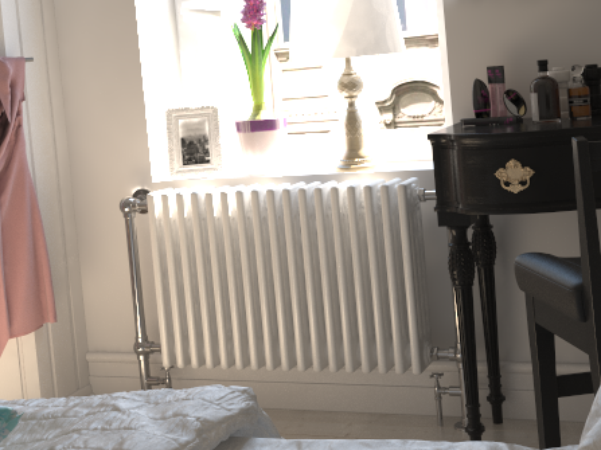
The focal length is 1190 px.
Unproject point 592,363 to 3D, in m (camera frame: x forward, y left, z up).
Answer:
(2.24, -0.53, -0.25)

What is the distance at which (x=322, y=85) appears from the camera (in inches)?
144

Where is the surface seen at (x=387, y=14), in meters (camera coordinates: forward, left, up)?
(3.32, -0.25, 0.59)

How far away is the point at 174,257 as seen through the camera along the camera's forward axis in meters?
3.47

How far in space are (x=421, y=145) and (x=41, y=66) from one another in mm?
1184

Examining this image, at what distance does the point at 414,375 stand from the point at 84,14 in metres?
1.48

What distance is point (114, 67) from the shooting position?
361 cm

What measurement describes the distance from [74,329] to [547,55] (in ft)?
5.52

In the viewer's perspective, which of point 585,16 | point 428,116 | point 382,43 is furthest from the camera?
point 428,116

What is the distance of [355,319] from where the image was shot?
3350 millimetres

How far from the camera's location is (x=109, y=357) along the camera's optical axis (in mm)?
3769

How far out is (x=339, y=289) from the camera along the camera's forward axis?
3.29 m

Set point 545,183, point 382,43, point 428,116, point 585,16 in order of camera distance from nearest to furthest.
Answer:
point 545,183 < point 585,16 < point 382,43 < point 428,116

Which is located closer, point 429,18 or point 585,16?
point 585,16

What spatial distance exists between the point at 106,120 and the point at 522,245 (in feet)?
4.33

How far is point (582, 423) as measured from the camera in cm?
326

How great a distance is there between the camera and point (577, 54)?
3118mm

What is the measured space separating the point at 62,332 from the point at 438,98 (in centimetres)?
136

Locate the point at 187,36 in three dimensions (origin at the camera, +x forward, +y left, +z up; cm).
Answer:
(377, 36, 61)

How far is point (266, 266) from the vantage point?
3.40 metres

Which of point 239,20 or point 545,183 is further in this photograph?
point 239,20

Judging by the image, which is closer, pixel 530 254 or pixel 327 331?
pixel 530 254

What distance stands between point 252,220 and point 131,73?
0.62m
